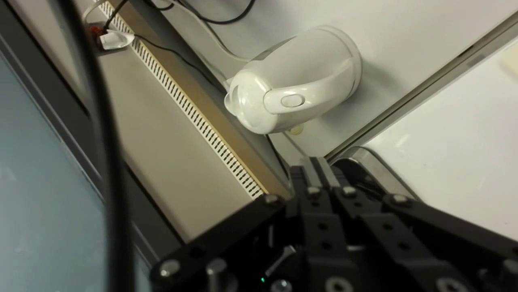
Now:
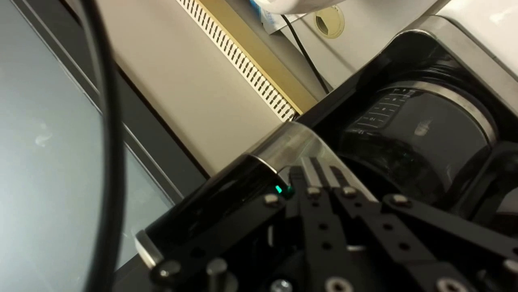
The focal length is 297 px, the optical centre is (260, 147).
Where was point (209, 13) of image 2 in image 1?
[198, 104]
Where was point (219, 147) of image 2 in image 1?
[195, 216]
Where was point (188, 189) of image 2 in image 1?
[164, 255]
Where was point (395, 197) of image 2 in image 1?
on the gripper
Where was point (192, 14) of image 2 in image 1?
[182, 101]
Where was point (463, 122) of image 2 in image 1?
hidden
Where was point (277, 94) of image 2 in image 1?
[248, 174]
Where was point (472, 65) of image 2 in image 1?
[384, 186]
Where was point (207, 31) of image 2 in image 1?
[193, 117]
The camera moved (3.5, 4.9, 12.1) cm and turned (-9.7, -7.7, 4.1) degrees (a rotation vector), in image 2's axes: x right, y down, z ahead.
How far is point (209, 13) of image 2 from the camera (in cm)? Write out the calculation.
In image 1: (198, 104)
Lens distortion: small
Without the rotation = (198, 104) rotated by (9.7, 7.7, -4.1) degrees = (232, 56)
Disparity in y = 56 - 13 = 43 px
Pixels from centre = 56 - 147 = -91 px
Depth = (focal length * move down - pixels from centre * move ahead) / disparity = (297 * 4.9 - (-91) * 12.1) / 43 = (1455.3 - (-1101.1)) / 43 = 2556.4 / 43 = 59.5 cm
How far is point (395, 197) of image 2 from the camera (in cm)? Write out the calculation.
In image 1: it moves with the camera, so can't triangulate
Depth ~ 12.4 cm
